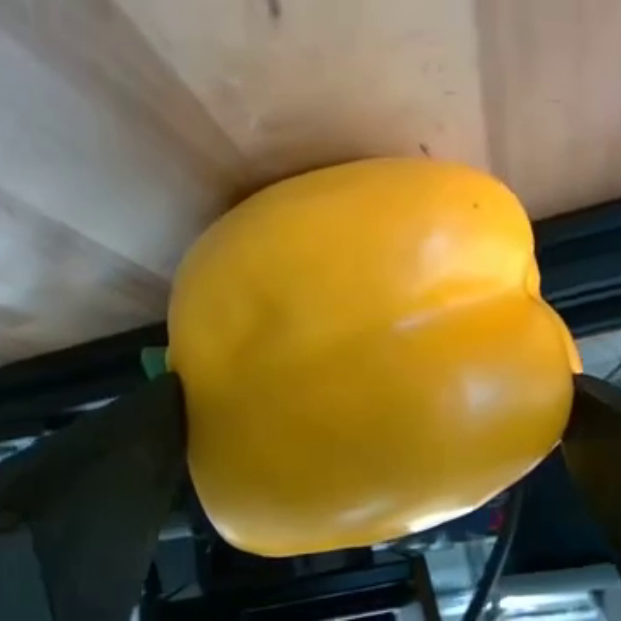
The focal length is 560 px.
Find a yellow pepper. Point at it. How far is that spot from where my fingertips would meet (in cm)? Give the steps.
Where the fingertips would meet: at (389, 407), depth ≈ 10.9 cm
Yellow pepper: at (368, 352), depth ≈ 8.7 cm
Forward = object depth - fingertip depth = 8.7 - 10.9 = -2.2 cm
Right of the fingertips ≈ -0.5 cm
Down from the fingertips ≈ -1.2 cm
Straight-line distance = √(forward² + right² + down²) = √((-2.2)² + (-0.5)² + (-1.2)²) = 2.6 cm
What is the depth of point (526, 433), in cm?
8.9
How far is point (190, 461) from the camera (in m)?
0.101
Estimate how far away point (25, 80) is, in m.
0.081
